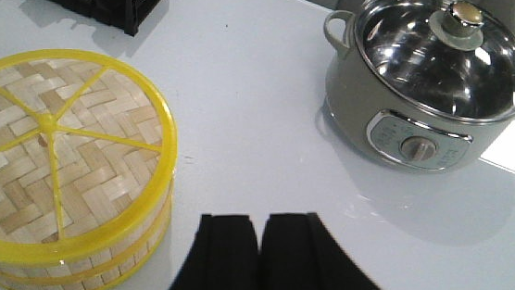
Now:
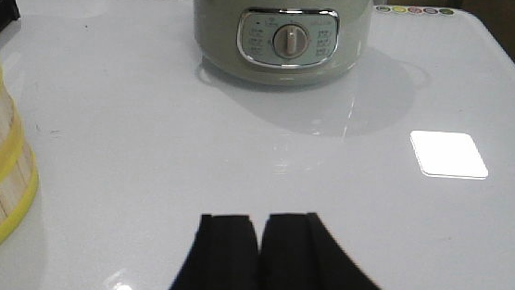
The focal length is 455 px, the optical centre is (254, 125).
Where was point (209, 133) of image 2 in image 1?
[315, 201]
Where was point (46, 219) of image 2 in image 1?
[173, 255]
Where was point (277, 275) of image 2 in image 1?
on the gripper
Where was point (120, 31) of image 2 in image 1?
[256, 41]
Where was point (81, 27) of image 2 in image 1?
[222, 25]
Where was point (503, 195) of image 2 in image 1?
out of view
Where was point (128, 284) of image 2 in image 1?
out of view
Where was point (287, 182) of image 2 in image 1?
hidden
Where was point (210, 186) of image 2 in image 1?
hidden
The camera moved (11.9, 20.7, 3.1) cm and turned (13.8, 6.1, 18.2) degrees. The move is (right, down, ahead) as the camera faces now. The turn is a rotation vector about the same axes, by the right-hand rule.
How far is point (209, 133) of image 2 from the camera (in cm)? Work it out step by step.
Match in image 1: (315, 201)
Lens distortion: small
Without the rotation = (315, 201) rotated by (-13.8, -6.1, -18.2) degrees = (309, 300)
Disparity in y = 300 − 133 = 167 px
Pixels from centre = 300 − 125 = 175 px
Depth = (focal length × move down − pixels from centre × move ahead) / disparity = (455 × 20.7 − 175 × 3.1) / 167 = (9418.5 − 542.5) / 167 = 8876 / 167 = 53.1 cm
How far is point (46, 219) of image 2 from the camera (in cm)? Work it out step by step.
Match in image 1: (173, 255)
Lens distortion: small
Without the rotation = (173, 255) rotated by (-13.8, -6.1, -18.2) degrees = (180, 419)
Disparity in y = 419 − 219 = 200 px
Pixels from centre = 419 − 125 = 294 px
Depth = (focal length × move down − pixels from centre × move ahead) / disparity = (455 × 20.7 − 294 × 3.1) / 200 = (9418.5 − 911.4) / 200 = 8507.1 / 200 = 42.5 cm
